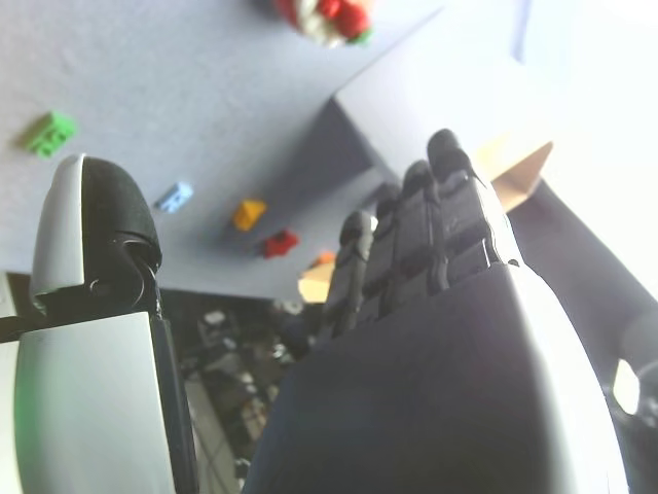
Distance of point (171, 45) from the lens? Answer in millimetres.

230 mm

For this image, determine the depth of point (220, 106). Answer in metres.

0.290 m

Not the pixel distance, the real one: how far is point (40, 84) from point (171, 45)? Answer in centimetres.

8.5 cm

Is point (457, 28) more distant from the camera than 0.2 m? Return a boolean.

true

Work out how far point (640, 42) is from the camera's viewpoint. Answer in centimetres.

33.1 cm

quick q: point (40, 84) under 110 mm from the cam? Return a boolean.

false

